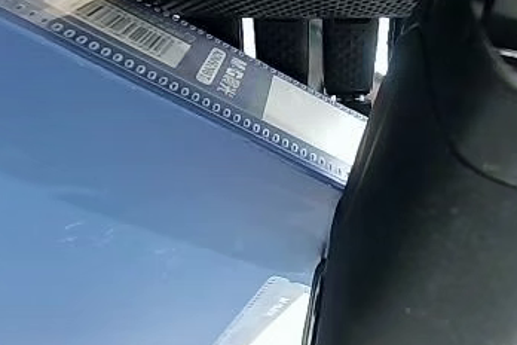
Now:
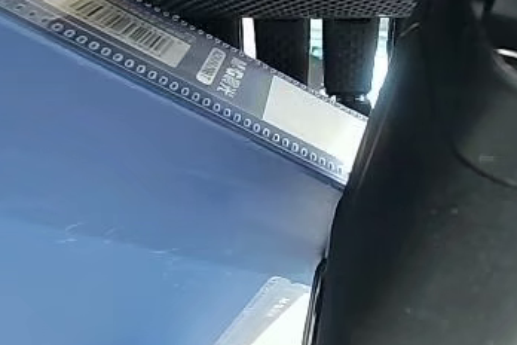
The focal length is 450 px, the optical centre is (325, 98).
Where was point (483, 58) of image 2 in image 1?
on the gripper
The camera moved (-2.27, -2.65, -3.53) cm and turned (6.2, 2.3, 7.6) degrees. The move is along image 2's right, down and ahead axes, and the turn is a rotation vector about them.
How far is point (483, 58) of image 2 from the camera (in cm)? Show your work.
In image 1: it moves with the camera, so can't triangulate
Depth ≈ 5.0 cm
